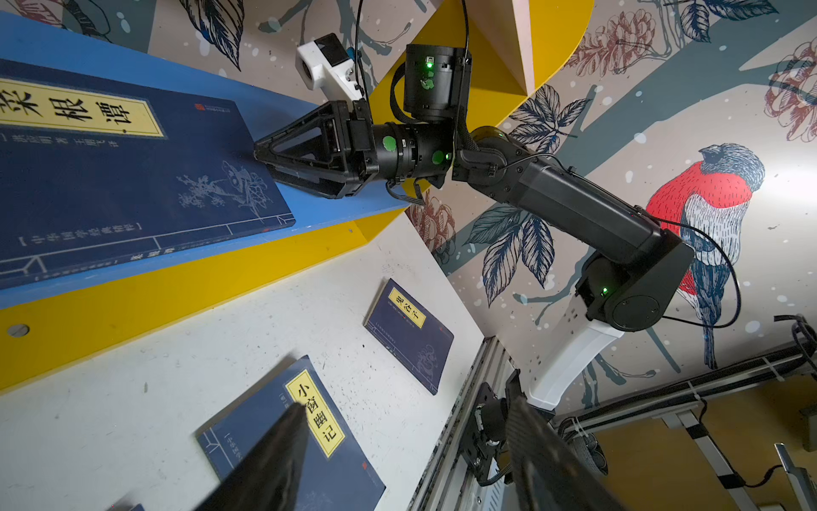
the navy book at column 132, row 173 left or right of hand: left
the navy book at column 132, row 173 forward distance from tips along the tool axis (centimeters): 13.6
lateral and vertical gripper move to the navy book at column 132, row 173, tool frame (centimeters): left: 18.4 / up: 4.4
